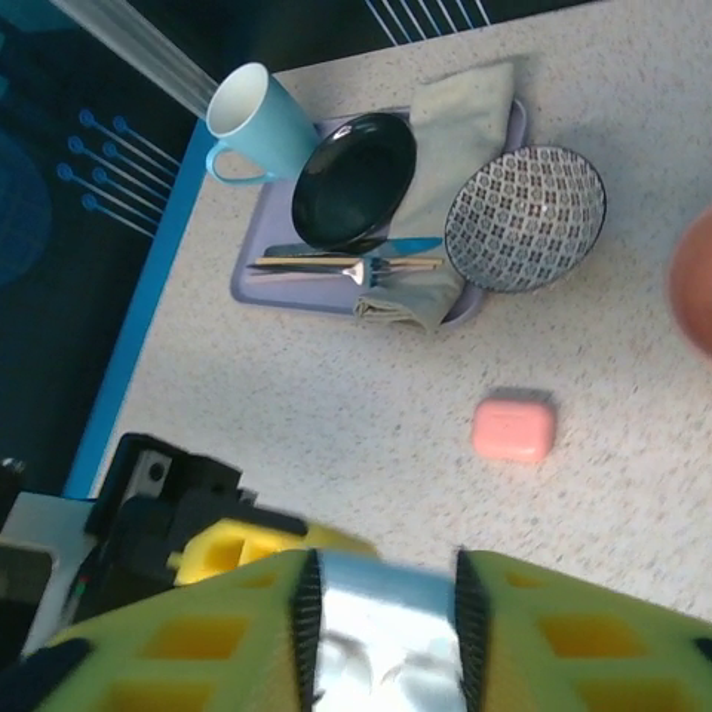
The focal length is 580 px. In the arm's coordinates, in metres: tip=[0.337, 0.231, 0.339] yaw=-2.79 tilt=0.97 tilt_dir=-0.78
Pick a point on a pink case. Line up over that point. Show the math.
Pink case: pixel (513, 430)
Spot straight below the gripper: (668, 589)
Offset right in the picture: about -0.080 m
Offset up in the picture: about 0.107 m
Picture right, in the arm's axes = (cos(yaw), sin(yaw)) = (cos(-2.79), sin(-2.79)) = (-0.939, -0.344)
Picture up, in the arm's axes = (-sin(yaw), cos(yaw)) = (0.344, -0.939)
Move = offset right * picture right + offset up * picture up = -0.080 * (-0.939, -0.344) + 0.107 * (0.344, -0.939) = (0.112, -0.073) m
Goal = tip + move = (0.337, 0.231) + (0.112, -0.073) = (0.449, 0.158) m
Length of the move = sqrt(0.112^2 + (-0.073)^2) = 0.134 m
Already lined up (within 0.02 m)? 0.134 >= 0.02, so no
